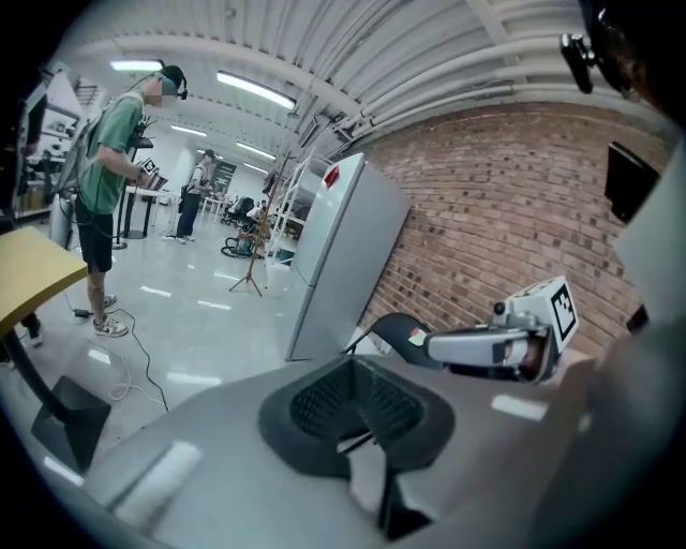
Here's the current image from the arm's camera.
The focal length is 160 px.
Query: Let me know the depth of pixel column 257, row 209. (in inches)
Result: 162.3
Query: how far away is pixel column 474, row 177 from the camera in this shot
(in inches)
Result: 29.0
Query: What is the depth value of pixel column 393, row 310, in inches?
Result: 42.1
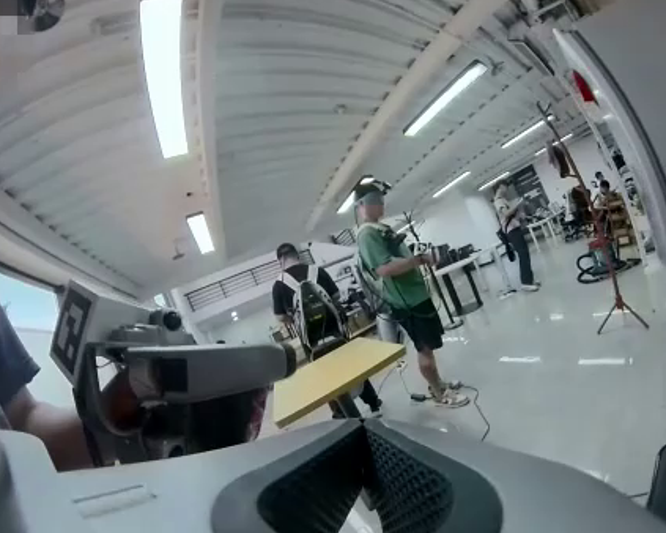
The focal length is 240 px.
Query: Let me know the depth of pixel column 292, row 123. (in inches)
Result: 86.1
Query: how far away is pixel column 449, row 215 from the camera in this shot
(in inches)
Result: 155.2
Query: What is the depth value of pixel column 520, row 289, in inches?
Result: 104.8
